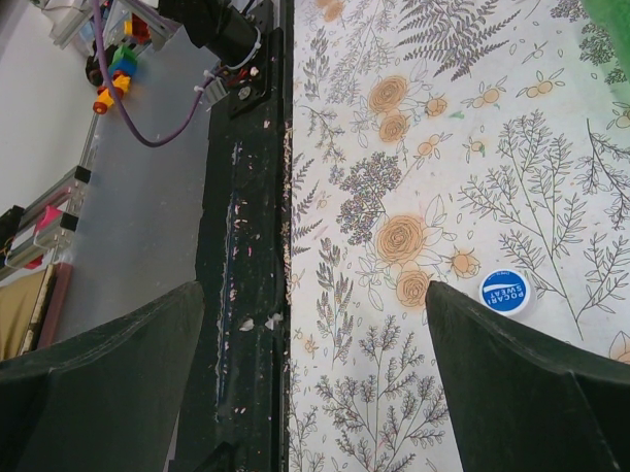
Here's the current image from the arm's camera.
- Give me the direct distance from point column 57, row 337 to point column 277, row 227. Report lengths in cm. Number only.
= 45.4
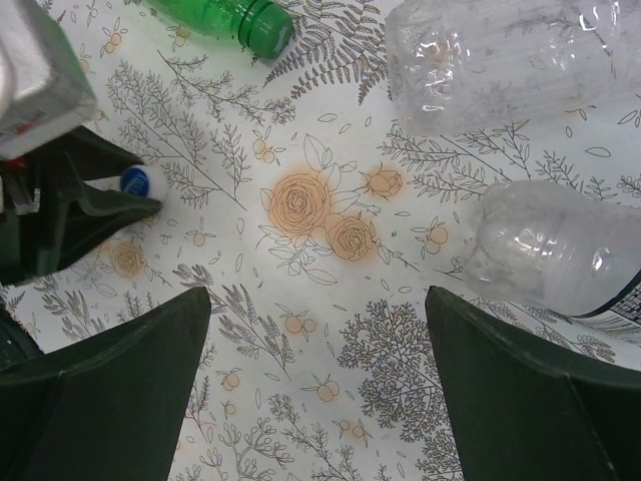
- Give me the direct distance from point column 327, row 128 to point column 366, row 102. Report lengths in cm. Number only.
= 2.9
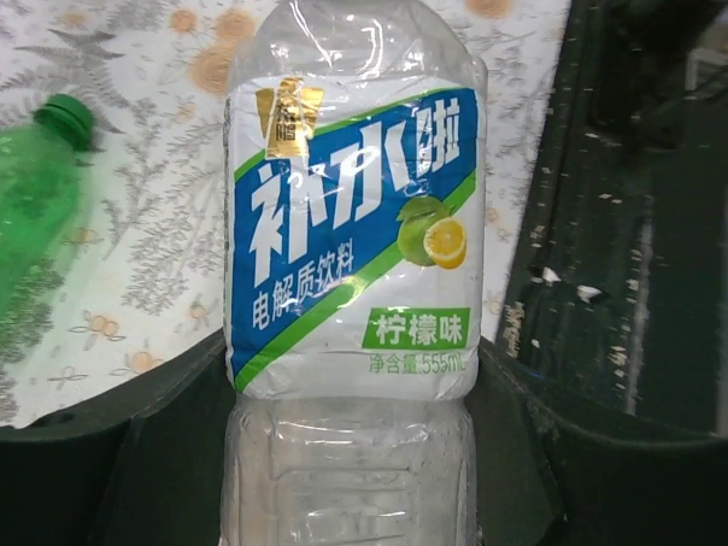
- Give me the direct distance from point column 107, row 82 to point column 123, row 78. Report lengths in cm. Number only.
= 1.1
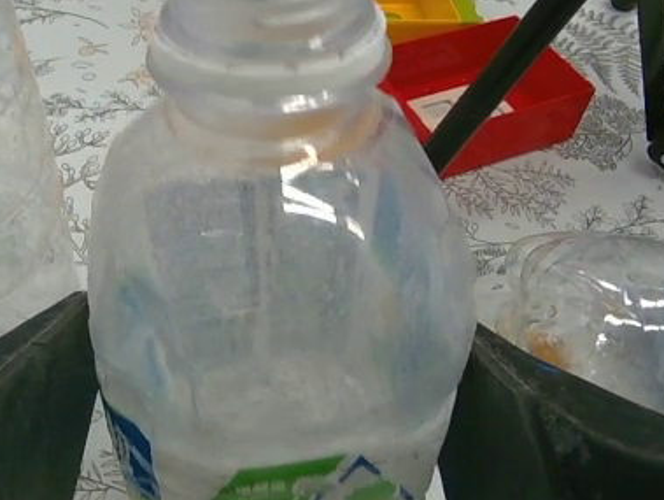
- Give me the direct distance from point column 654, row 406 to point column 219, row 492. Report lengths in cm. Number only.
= 19.4
